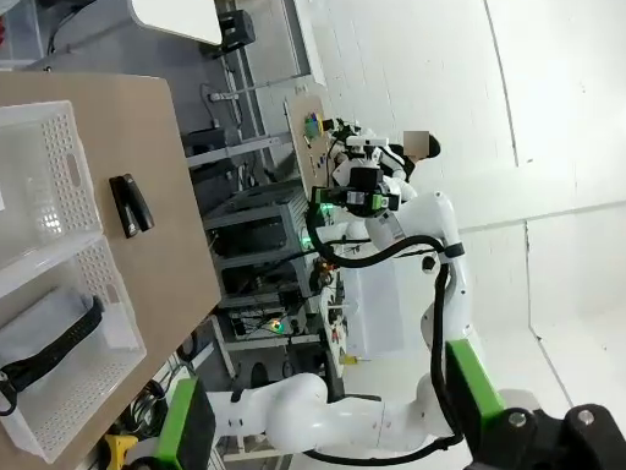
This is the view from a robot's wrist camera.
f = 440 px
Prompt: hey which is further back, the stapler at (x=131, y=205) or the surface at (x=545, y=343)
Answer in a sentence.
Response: Given the stapler at (x=131, y=205) and the surface at (x=545, y=343), the farther one from the lens is the surface at (x=545, y=343).

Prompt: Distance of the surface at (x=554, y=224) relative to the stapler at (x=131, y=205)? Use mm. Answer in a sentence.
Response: The distance of the stapler at (x=131, y=205) from the surface at (x=554, y=224) is about 3540 millimetres.

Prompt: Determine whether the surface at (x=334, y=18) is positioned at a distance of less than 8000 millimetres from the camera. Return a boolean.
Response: true

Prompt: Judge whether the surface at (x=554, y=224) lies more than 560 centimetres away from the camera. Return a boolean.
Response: false

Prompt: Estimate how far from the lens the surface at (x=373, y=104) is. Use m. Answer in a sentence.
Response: The camera is separated from the surface at (x=373, y=104) by 3.462 metres.

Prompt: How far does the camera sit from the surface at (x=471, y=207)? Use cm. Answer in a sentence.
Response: From where the picture was taken, the surface at (x=471, y=207) is about 352.2 centimetres away.

